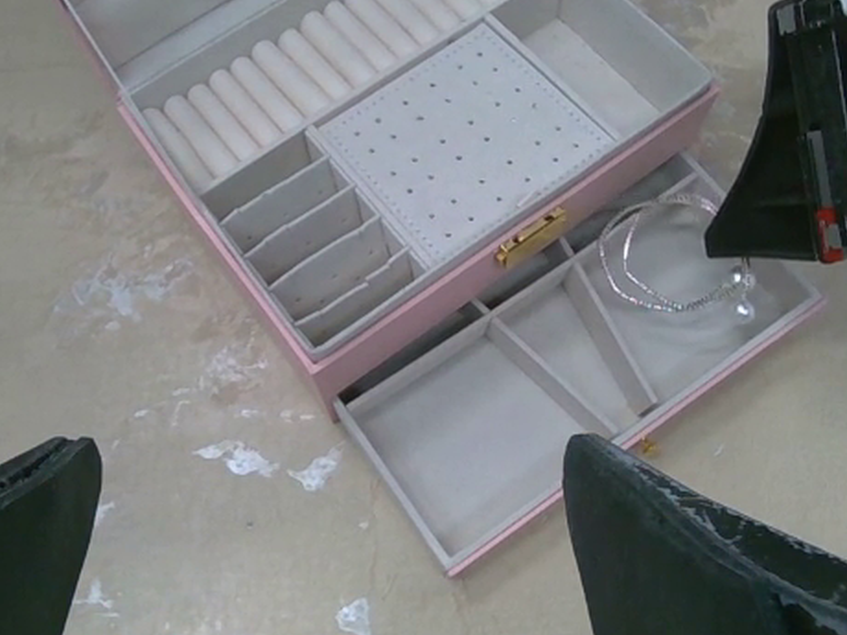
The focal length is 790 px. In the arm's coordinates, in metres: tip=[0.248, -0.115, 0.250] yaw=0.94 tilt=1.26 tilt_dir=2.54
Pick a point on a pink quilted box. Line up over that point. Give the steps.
Pink quilted box: at (404, 92)
Where the gripper would land: (388, 589)
Offset right in the image ≈ 0.013 m
Offset up in the image ≈ 0.216 m
Image right, in the arm's axes = (cos(yaw), sin(yaw)) = (cos(0.94), sin(0.94)) = (0.590, 0.808)
Image up, in the arm's axes = (-sin(yaw), cos(yaw)) = (-0.808, 0.590)
Move = offset right * image right + offset up * image up = 0.013 * (0.590, 0.808) + 0.216 * (-0.808, 0.590) = (-0.167, 0.138) m
New position = tip + move = (0.248, -0.115) + (-0.167, 0.138) = (0.081, 0.023) m
Length of the move = sqrt((-0.167)^2 + 0.138^2) = 0.217 m
Lined up to begin with (within 0.02 m)? 0.217 >= 0.02, so no
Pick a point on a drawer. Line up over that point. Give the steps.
Drawer: at (549, 363)
Where the gripper would land: (388, 589)
Offset right in the image ≈ 0.080 m
Offset up in the image ≈ 0.104 m
Image right, in the arm's axes = (cos(yaw), sin(yaw)) = (cos(0.94), sin(0.94)) = (0.590, 0.808)
Image up, in the arm's axes = (-sin(yaw), cos(yaw)) = (-0.808, 0.590)
Move = offset right * image right + offset up * image up = 0.080 * (0.590, 0.808) + 0.104 * (-0.808, 0.590) = (-0.037, 0.126) m
New position = tip + move = (0.248, -0.115) + (-0.037, 0.126) = (0.211, 0.011) m
Length of the move = sqrt((-0.037)^2 + 0.126^2) = 0.131 m
Lined up to begin with (within 0.02 m)? 0.131 >= 0.02, so no
